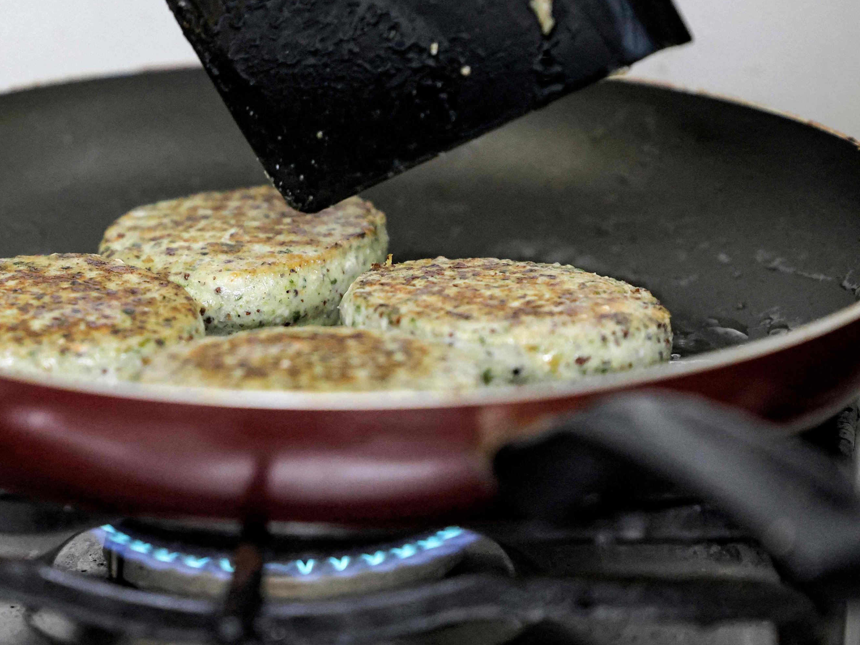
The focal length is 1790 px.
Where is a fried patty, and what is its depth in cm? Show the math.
Position in the image: (312, 362)
Edge pixels: (149, 362), (475, 364)
Span in the image = √((475 − 149)² + (364 − 362)²) = 326 px
Actual span ≈ 7.6 cm
Distance = focal length × actual span / span in the image = 1790 × 7.6 / 326 = 41.7 cm
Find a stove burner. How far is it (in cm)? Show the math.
Position in the image: (287, 565)
Edge pixels: (110, 565), (482, 541)
Span in the image = √((482 − 110)² + (565 − 541)²) = 373 px
Actual span ≈ 8.4 cm
Distance = focal length × actual span / span in the image = 1790 × 8.4 / 373 = 40.3 cm
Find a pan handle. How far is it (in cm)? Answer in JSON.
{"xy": [723, 477], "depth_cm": 32.0}
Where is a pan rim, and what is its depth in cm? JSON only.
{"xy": [352, 401], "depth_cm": 35.3}
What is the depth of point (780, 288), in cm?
50.9
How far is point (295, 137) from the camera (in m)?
0.476
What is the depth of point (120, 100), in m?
0.592
